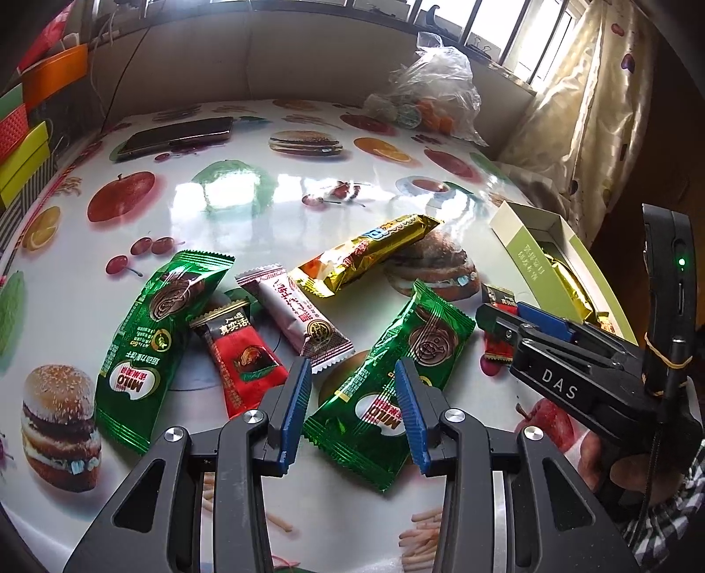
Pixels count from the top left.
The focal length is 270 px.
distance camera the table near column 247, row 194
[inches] Around 8.5in.
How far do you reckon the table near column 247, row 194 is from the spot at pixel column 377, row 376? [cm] They're about 18.6cm apart.
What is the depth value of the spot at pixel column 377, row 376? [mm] About 135mm.
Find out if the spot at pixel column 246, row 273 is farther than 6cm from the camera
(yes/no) yes
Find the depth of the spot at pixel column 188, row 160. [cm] Estimated at 23.4cm.
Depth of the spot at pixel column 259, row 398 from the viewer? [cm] Depth: 11.7cm.
